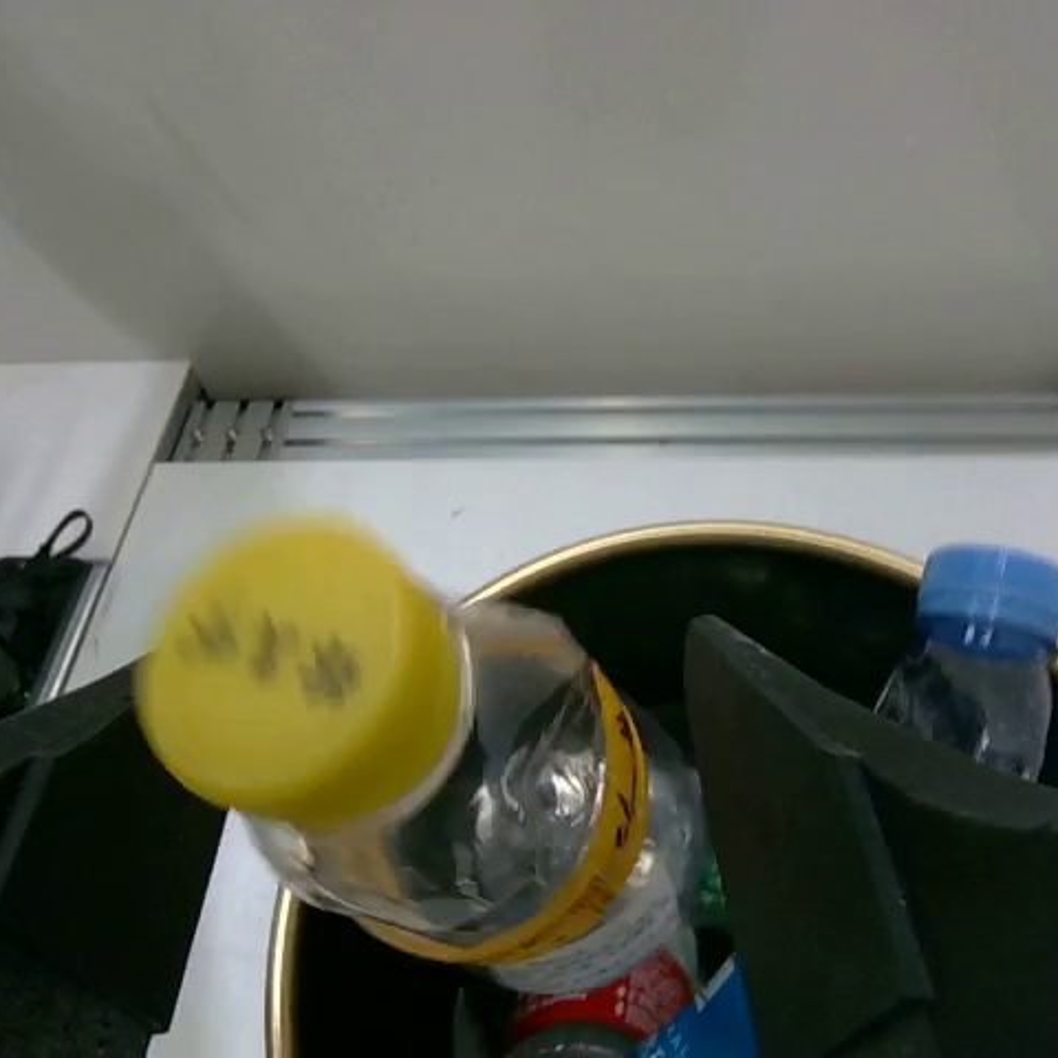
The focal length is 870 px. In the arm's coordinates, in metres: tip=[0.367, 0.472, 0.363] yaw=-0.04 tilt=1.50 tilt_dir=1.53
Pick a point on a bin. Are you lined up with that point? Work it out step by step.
Bin: at (827, 600)
Where the gripper would land, going straight down: (548, 967)
Gap right in the image ≈ 0.094 m
Gap up in the image ≈ 0.059 m
Image right, in the arm's axes = (cos(yaw), sin(yaw)) = (cos(-0.04), sin(-0.04)) = (0.999, -0.040)
Image up, in the arm's axes = (-sin(yaw), cos(yaw)) = (0.040, 0.999)
Move = gap right × image right + gap up × image up = 0.094 × (0.999, -0.040) + 0.059 × (0.040, 0.999) = (0.096, 0.055) m
Goal = tip + move = (0.367, 0.472) + (0.096, 0.055) = (0.463, 0.527) m
Length of the move = √(0.096² + 0.055²) = 0.111 m
Lined up (within 0.02 m)? 0.111 ≥ 0.02, so no
